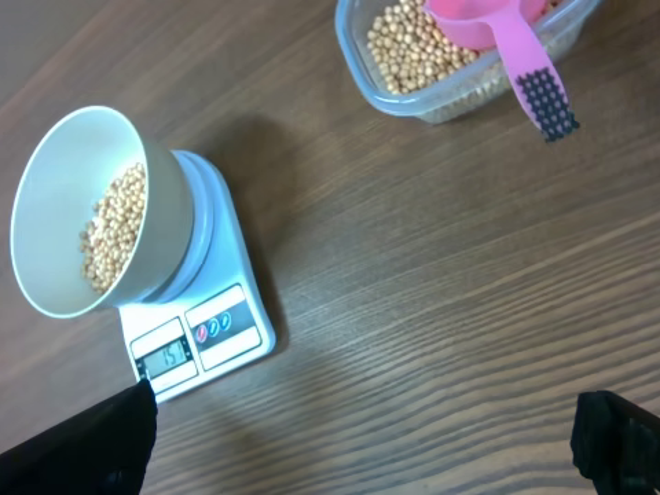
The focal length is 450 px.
how far do the fingers have to go forward to get to the white bowl seen at x=94, y=145
Use cm.
Answer: 31.2 cm.
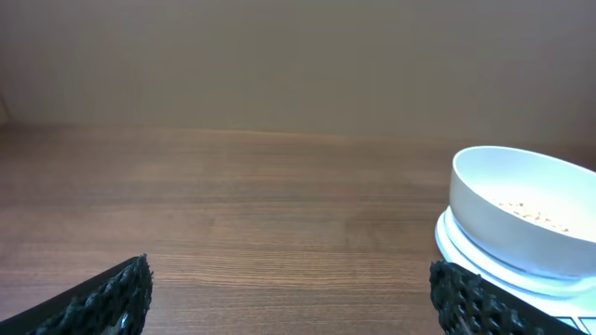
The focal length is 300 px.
how far do the fingers have to go forward to get to the white bowl seen at x=501, y=173
Use cm.
Answer: 25.7 cm.
